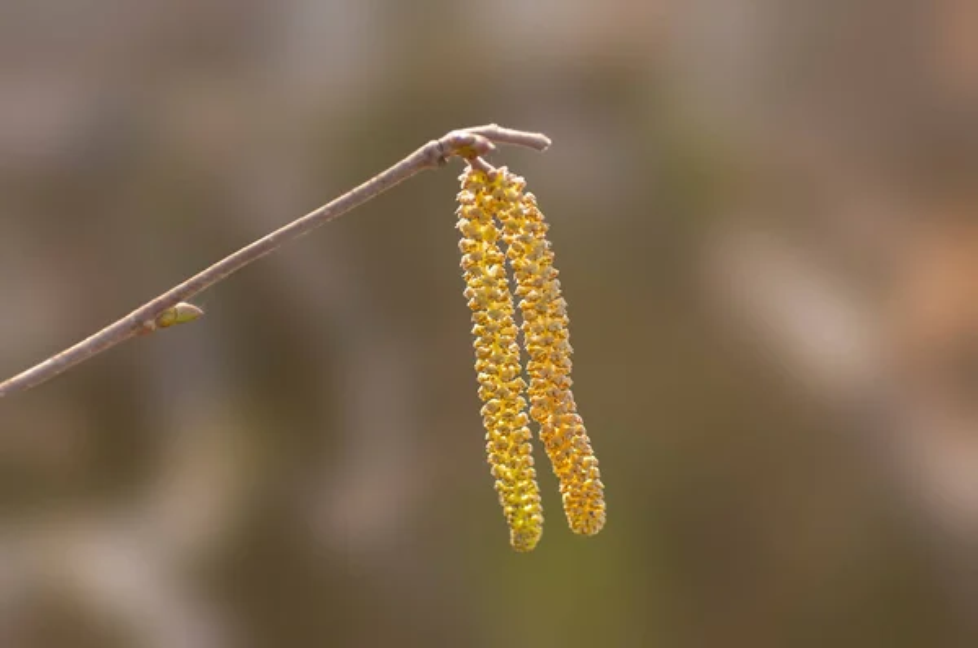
Lengthwise, the pair of catkins comes in at around 56 mm.
The true width of the tree branch tip at x=512, y=137 is 2 mm.
The true width of the yellow catkin at x=497, y=360 is 6 mm.
From one end to the other, the tree branch tip at x=512, y=137 is roughly 12 mm.
The maximum extent of the yellow catkin at x=497, y=360 is roughly 57 mm.
